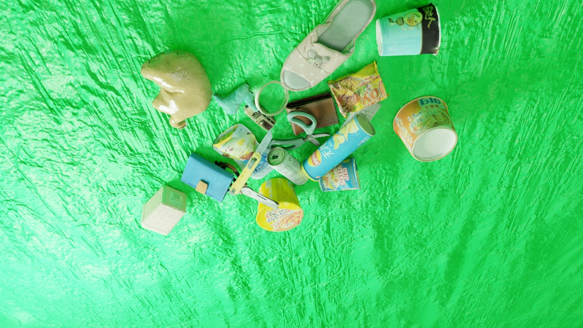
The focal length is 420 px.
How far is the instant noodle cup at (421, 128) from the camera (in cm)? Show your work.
Endpoints: (414, 98), (436, 160)
Real size ≈ 17.1 cm
Size in pixels = √((436 − 414)² + (160 − 98)²) = 66 px
Depth = focal length × real size / size in pixels = 420 × 17.1 / 66 = 108.8 cm
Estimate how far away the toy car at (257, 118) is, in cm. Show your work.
Endpoints: (243, 109), (275, 124)
Real size ≈ 8.7 cm
Size in pixels = √((275 − 243)² + (124 − 109)²) = 35 px
Depth = focal length × real size / size in pixels = 420 × 8.7 / 35 = 104.4 cm
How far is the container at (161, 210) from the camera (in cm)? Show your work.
Endpoints: (179, 190), (147, 229)
Real size ≈ 14.5 cm
Size in pixels = √((179 − 147)² + (229 − 190)²) = 50 px
Depth = focal length × real size / size in pixels = 420 × 14.5 / 50 = 121.8 cm
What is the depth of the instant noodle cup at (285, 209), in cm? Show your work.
Endpoints: (279, 177), (279, 231)
Real size ≈ 15.9 cm
Size in pixels = 231 − 177 = 54 px
Depth = focal length × real size / size in pixels = 420 × 15.9 / 54 = 123.7 cm
